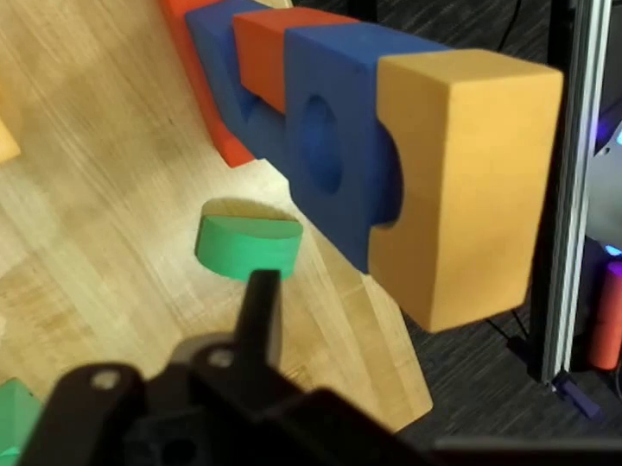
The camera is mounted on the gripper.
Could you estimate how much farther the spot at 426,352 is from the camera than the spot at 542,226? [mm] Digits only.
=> 1376
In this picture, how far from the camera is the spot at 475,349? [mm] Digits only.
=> 2289
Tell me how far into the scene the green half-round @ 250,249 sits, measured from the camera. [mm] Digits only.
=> 471
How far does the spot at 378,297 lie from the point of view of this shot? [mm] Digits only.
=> 590
